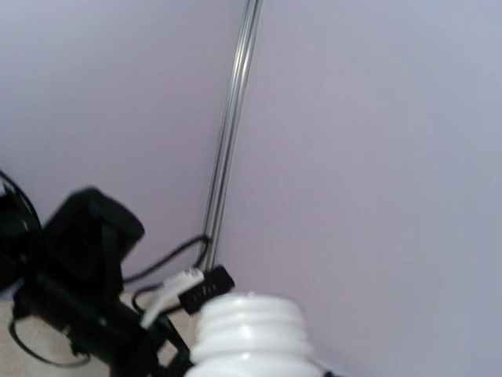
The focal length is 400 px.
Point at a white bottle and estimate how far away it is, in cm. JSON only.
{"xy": [252, 335], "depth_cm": 7.9}
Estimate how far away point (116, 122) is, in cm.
79.6
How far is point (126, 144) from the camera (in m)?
0.82
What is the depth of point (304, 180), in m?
0.79
